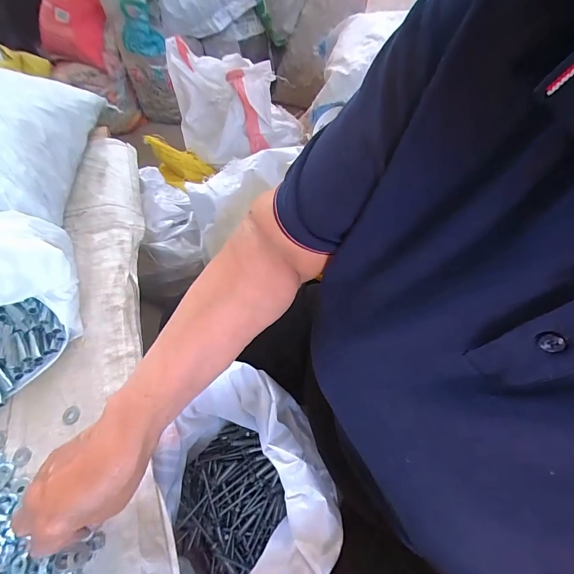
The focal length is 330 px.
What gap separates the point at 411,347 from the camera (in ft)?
0.785

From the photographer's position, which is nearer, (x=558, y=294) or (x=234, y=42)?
(x=558, y=294)

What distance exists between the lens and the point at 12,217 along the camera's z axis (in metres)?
0.394

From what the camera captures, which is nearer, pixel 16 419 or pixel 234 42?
pixel 16 419

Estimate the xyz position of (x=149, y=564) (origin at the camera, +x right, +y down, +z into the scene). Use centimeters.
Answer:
(-12.9, 26.0, 31.1)

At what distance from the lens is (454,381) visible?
0.714ft

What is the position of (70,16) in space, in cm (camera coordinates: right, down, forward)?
(-71.9, -89.6, 109.9)

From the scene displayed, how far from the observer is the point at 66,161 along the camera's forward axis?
0.554 metres

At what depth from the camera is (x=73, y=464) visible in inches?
10.63

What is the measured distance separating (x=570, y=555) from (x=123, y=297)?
19.51 inches

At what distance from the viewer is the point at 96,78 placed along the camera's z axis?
3.975ft

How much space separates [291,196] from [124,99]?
1.329 metres

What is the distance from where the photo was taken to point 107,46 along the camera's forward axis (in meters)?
1.175

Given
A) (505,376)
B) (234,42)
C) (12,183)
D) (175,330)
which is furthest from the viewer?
(234,42)

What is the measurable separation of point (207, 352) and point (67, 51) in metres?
1.503

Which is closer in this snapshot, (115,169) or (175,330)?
(175,330)

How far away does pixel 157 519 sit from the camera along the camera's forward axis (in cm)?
33.1

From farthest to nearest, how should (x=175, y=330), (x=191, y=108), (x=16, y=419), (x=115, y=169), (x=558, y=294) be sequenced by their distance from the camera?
(x=191, y=108) → (x=115, y=169) → (x=16, y=419) → (x=175, y=330) → (x=558, y=294)

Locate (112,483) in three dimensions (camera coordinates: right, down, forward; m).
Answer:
(-0.144, 0.162, 0.273)

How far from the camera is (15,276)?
0.382 m

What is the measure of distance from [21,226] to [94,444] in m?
0.280

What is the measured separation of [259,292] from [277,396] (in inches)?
8.53
